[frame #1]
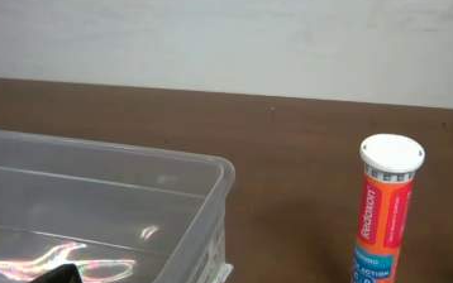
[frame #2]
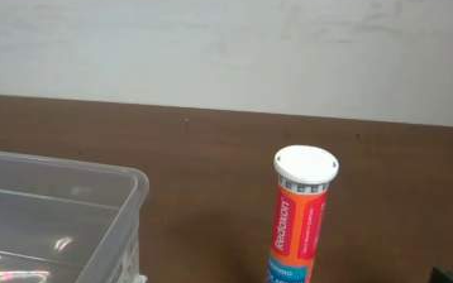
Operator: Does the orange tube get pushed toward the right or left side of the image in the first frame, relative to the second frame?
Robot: right
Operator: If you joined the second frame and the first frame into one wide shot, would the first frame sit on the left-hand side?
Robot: yes
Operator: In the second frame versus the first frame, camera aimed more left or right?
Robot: right
